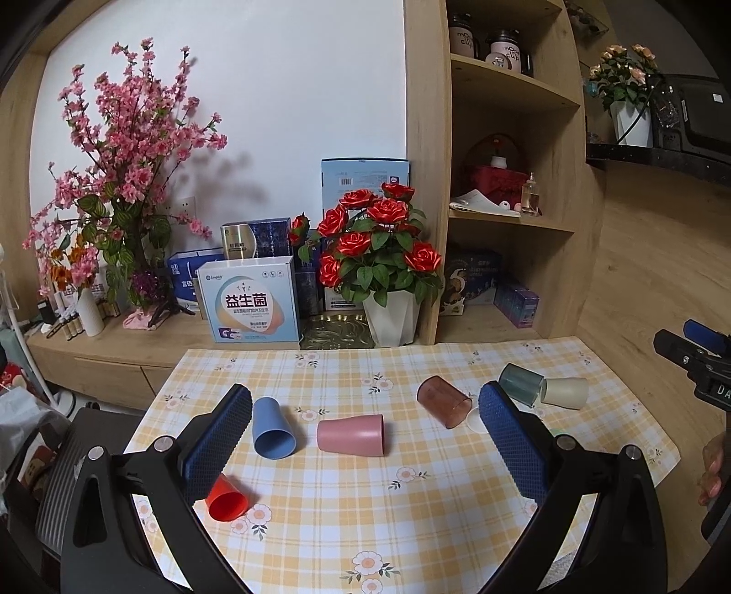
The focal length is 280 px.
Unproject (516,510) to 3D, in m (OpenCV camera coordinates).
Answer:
(0.233, 0.315, 0.294)

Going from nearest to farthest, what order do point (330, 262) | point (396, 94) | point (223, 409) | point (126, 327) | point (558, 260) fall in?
point (223, 409), point (330, 262), point (558, 260), point (396, 94), point (126, 327)

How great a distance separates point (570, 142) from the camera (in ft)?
1.74

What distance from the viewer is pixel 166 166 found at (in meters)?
0.77

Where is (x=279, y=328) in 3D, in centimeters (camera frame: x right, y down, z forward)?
(-23.3, 7.0, 76.0)

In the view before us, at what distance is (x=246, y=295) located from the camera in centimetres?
70.8

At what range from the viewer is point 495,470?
0.37m

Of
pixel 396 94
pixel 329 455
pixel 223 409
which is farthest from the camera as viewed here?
pixel 396 94

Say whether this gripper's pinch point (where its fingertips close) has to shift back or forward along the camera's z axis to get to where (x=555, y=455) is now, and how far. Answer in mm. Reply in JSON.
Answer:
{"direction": "back", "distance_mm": 71}

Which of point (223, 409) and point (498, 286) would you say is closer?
point (223, 409)

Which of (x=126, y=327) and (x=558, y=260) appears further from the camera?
(x=126, y=327)

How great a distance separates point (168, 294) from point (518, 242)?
4.299 feet

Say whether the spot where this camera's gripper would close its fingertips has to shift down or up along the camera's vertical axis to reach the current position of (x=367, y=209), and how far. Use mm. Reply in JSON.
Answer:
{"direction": "up", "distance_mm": 216}

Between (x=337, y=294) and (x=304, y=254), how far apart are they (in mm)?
321

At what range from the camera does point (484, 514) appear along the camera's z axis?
0.30 m

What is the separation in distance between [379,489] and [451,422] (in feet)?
0.59

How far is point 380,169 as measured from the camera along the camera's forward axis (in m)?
0.78

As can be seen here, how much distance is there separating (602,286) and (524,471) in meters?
0.87

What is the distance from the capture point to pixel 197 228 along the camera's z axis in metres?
0.77

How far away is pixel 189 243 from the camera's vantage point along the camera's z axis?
90.9cm

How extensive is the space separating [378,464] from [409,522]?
11.8 centimetres

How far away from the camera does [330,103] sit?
0.74 metres

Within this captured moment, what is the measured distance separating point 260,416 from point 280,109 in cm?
89.0

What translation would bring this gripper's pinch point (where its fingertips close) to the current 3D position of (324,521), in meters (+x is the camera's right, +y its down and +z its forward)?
(-0.055, 0.272, 0.177)

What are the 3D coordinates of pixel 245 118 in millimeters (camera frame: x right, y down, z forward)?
(-400, -627, 737)

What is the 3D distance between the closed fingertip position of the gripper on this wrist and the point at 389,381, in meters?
0.49
